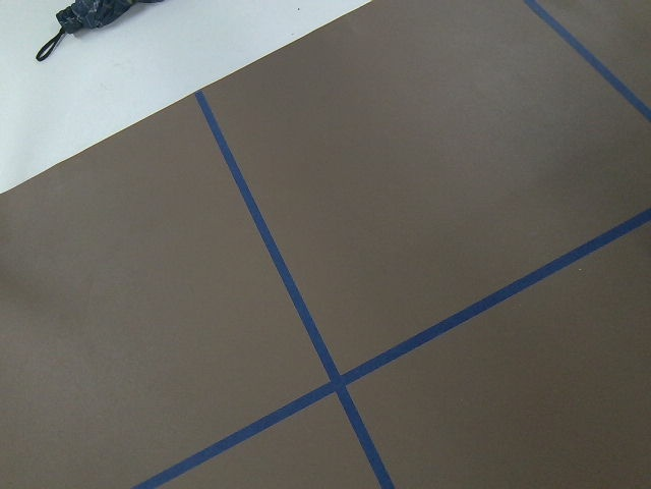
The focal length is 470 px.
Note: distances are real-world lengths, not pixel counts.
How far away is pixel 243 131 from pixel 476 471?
41.3 cm

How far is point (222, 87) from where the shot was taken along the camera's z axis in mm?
573

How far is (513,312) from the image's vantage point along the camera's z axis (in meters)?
0.421

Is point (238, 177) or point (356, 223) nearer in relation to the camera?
point (356, 223)

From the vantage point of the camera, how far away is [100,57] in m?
0.632

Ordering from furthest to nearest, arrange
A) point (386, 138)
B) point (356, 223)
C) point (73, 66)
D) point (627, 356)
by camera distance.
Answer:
point (73, 66)
point (386, 138)
point (356, 223)
point (627, 356)

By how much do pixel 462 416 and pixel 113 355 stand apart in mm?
335

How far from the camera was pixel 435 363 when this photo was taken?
0.416m

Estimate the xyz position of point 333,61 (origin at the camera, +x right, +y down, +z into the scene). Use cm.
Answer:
(0.8, -21.9, 56.0)

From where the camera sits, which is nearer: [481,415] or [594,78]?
[481,415]

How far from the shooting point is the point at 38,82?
0.635 m

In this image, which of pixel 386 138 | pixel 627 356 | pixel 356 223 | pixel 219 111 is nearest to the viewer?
pixel 627 356

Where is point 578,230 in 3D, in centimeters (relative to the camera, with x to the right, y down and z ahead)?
(23.4, -1.5, 43.8)

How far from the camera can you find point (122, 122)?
0.582m

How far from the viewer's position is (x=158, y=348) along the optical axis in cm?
46.4

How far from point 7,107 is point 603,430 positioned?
2.520 feet

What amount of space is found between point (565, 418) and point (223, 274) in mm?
333

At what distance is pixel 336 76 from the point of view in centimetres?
55.1

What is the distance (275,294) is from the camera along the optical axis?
0.465 metres

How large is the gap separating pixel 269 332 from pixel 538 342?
9.51 inches

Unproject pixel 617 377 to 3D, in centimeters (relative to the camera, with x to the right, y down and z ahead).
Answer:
(24.0, 10.7, 38.8)

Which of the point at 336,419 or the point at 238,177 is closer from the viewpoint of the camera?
the point at 336,419

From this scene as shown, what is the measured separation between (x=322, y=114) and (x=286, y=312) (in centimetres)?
22.9
